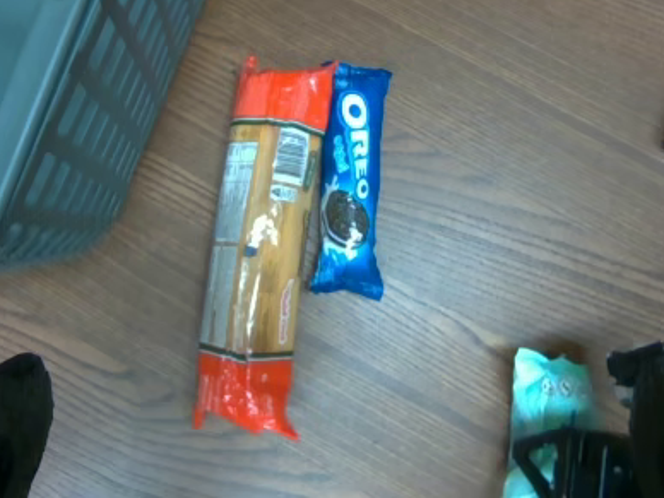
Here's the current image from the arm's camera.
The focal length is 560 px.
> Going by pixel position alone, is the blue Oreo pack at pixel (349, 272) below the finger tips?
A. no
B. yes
A. no
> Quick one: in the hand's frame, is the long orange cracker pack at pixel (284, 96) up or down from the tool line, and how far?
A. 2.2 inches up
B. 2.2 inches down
B. 2.2 inches down
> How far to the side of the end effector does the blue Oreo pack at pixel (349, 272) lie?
0.5 inches right
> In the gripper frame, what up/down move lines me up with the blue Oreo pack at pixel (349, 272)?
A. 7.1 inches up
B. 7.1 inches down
B. 7.1 inches down
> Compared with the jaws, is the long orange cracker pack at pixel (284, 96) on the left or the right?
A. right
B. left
B. left
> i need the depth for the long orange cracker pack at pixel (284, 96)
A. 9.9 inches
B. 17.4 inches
B. 17.4 inches
